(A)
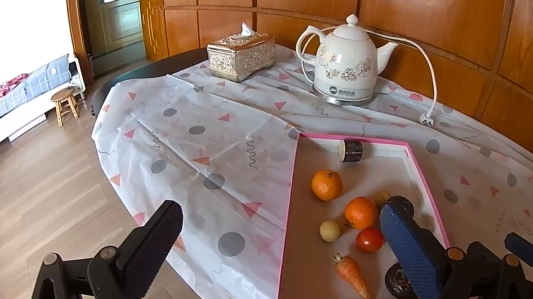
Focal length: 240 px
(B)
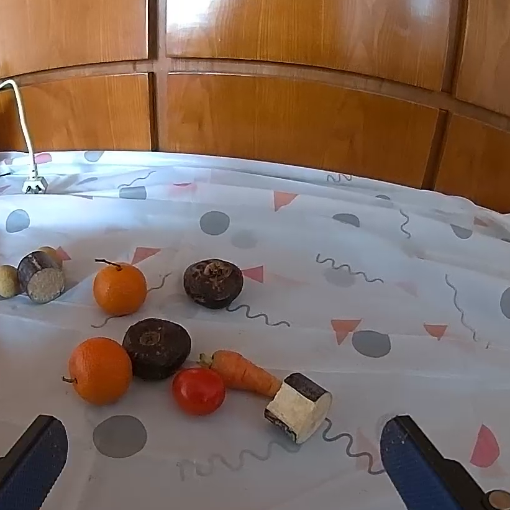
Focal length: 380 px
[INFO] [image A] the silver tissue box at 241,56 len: 20.0 centimetres.
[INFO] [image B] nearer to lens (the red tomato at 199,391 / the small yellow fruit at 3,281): The red tomato.
